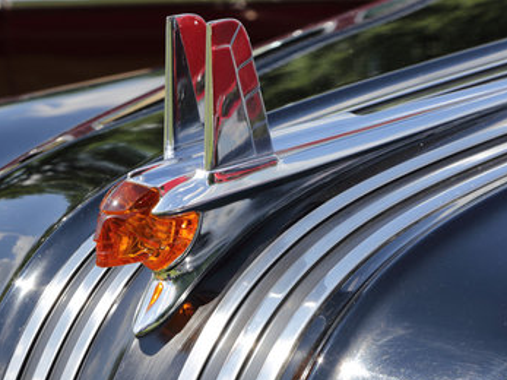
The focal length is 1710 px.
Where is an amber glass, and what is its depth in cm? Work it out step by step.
Location: (140, 230)
Edge pixels: (98, 219), (190, 240)
Apparent span = sqrt((190 - 98)**2 + (240 - 219)**2) = 94 px
True span ~ 6.3 cm
Distance = focal length * true span / apparent span = 1710 * 6.3 / 94 = 114.6 cm
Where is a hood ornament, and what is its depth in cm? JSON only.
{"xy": [249, 151], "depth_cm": 115.5}
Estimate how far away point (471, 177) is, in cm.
118.5
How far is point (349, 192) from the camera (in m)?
1.179
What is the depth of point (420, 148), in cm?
122.6
